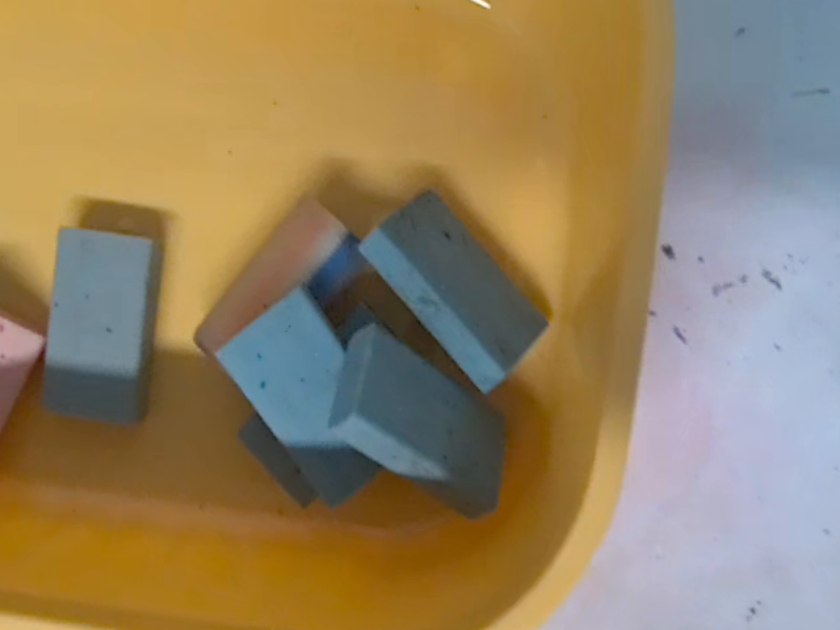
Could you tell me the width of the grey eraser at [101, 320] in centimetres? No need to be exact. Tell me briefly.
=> Approximately 3 cm.
